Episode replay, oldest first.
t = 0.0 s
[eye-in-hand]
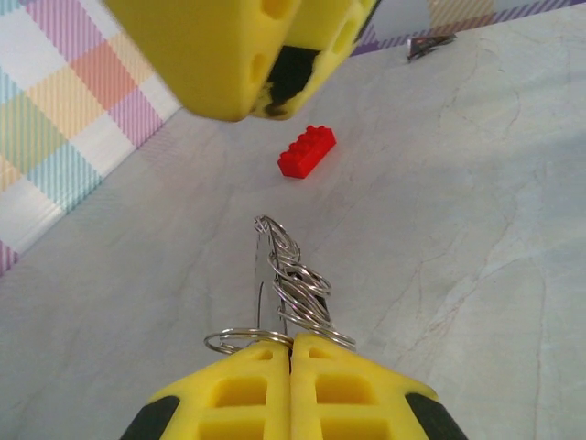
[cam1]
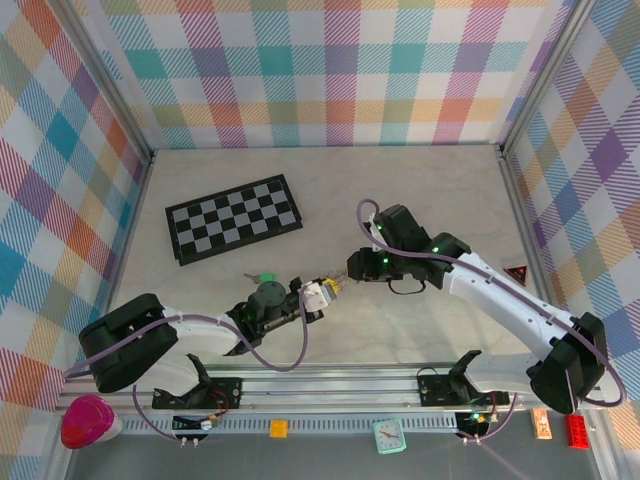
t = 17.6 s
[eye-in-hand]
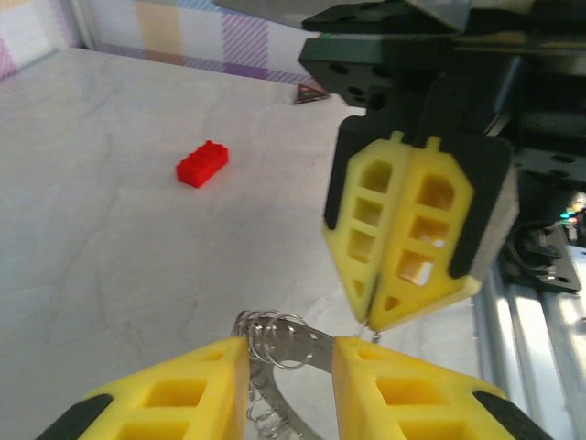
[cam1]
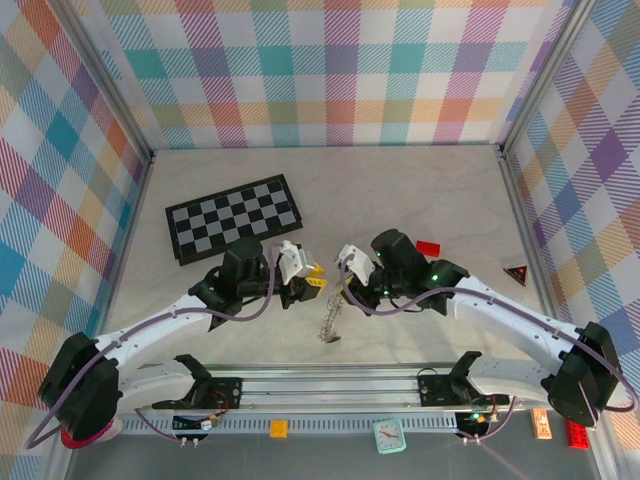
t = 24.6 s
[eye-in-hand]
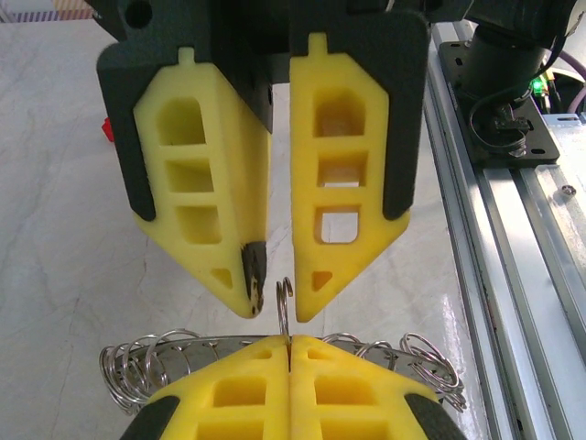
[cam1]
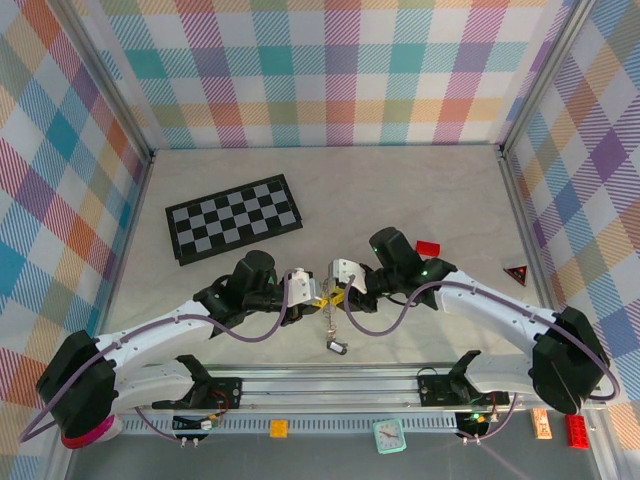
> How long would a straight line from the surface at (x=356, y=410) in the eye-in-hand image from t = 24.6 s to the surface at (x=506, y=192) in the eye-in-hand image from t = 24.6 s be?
approximately 0.294 m
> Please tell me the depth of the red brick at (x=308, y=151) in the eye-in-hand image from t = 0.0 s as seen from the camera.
approximately 0.370 m
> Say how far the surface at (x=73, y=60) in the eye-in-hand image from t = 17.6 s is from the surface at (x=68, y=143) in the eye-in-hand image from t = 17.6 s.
approximately 0.283 m
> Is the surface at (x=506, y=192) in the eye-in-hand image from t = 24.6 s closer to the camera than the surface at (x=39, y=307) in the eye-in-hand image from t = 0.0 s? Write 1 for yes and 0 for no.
1
